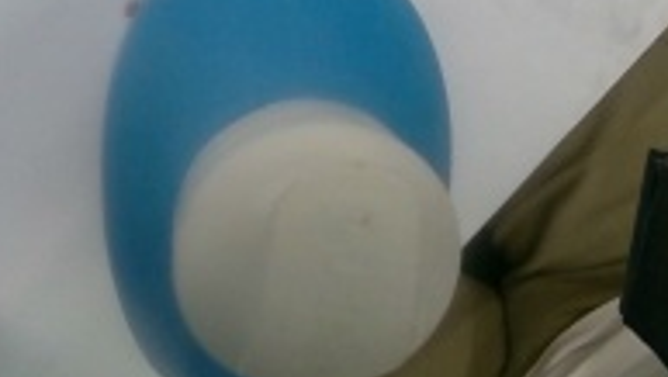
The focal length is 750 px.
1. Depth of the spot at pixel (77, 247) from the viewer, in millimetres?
~292 mm.
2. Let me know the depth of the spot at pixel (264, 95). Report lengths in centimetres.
~9.9 cm.
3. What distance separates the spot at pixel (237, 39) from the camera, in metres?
~0.107 m.
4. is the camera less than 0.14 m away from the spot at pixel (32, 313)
No.
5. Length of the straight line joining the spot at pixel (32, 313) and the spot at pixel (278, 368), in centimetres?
~23.4 cm.
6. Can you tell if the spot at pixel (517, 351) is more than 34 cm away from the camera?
Yes.
